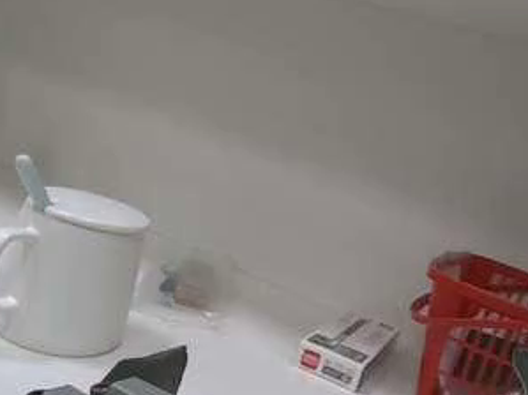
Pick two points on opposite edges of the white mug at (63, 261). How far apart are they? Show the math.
Actual size ≈ 11.6 cm
Opposite edges: (29, 350), (91, 192)
Size in pixels = √((91 - 29)² + (350 - 192)²) = 170 px
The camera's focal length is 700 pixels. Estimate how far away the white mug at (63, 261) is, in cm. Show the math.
Distance = focal length × actual size / size in pixels = 700 × 11.6 / 170 = 47.8 cm
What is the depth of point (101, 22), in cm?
87.3
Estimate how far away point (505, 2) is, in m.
0.53
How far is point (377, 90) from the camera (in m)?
0.73
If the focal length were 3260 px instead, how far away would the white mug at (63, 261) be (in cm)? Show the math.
Distance = focal length × actual size / size in pixels = 3260 × 11.6 / 170 = 222.4 cm
